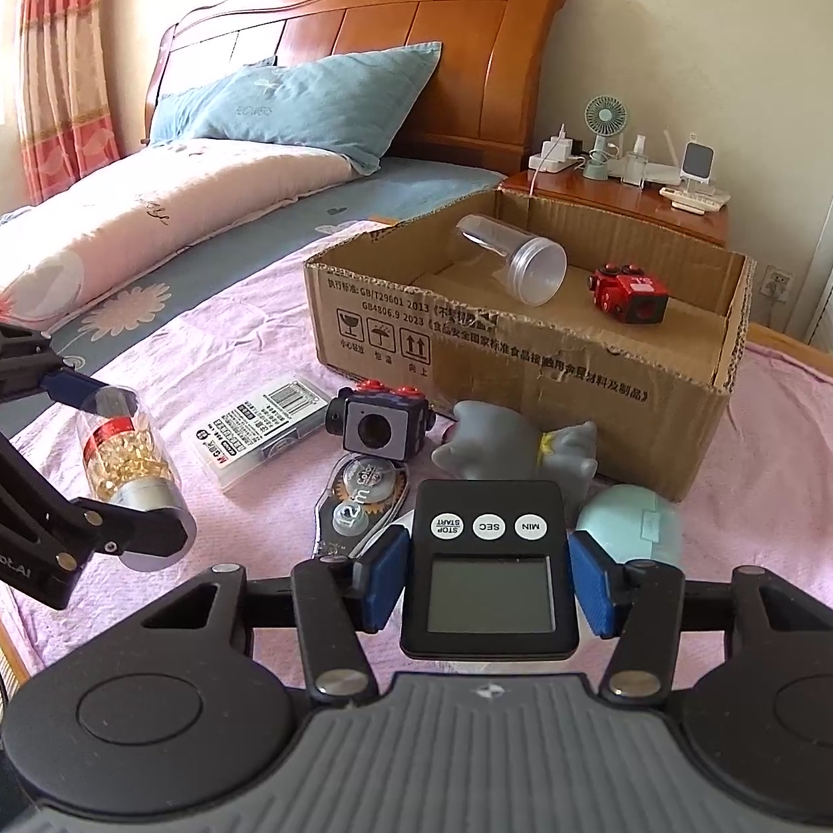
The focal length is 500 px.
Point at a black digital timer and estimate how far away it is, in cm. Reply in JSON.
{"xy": [490, 567], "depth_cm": 11.2}
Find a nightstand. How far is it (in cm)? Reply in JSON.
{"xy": [639, 201], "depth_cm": 93.3}
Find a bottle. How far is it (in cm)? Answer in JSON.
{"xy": [124, 460], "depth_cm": 16.9}
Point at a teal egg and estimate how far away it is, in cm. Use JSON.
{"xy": [632, 523], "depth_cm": 21.8}
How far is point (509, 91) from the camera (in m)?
0.986
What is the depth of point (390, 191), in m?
0.909
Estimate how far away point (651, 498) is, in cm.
23.2
